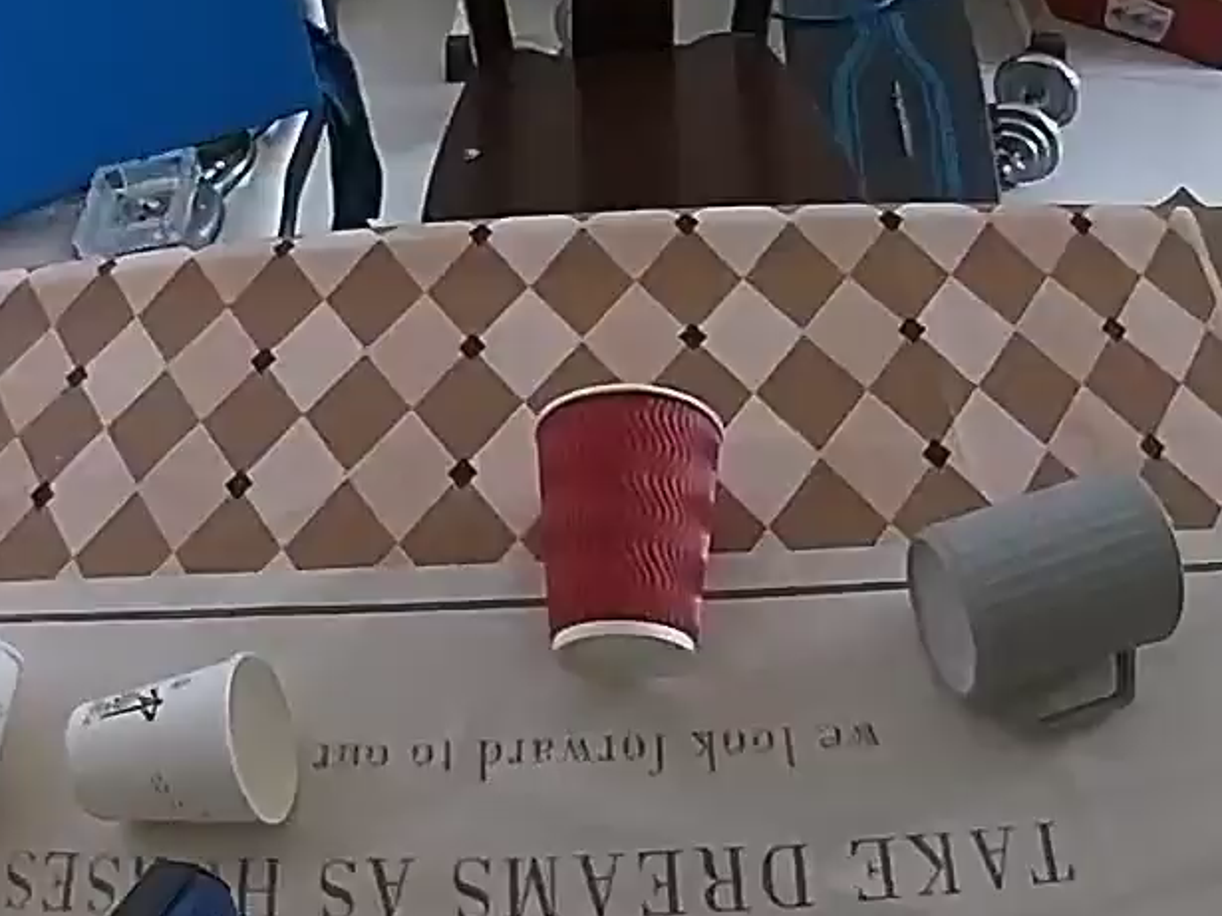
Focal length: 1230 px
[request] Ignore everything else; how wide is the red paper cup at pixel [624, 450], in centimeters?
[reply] 7.5 cm
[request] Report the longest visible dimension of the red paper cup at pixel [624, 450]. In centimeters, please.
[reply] 12.6 cm
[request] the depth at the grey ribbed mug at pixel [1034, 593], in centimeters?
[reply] 50.0 cm
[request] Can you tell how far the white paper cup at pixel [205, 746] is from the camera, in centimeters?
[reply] 45.6 cm
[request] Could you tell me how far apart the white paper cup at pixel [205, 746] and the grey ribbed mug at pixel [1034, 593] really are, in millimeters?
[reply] 346 mm
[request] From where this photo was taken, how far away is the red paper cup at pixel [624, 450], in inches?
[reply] 20.9 in
